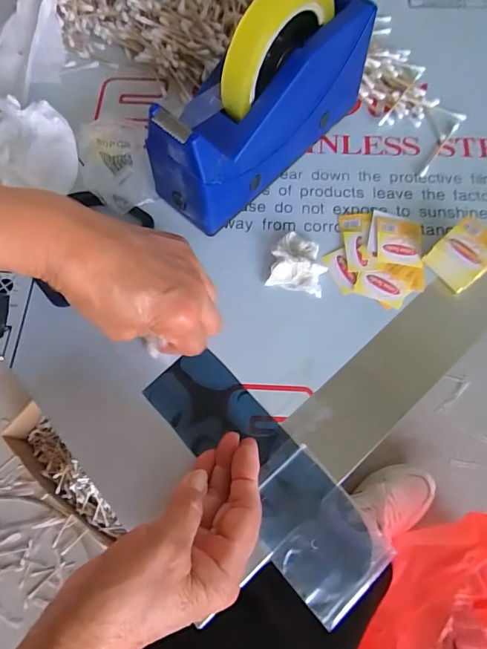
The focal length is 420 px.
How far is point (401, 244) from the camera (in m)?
0.352
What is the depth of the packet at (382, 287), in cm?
34.0
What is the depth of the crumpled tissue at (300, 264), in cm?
34.6
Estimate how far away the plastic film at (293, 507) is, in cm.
29.7
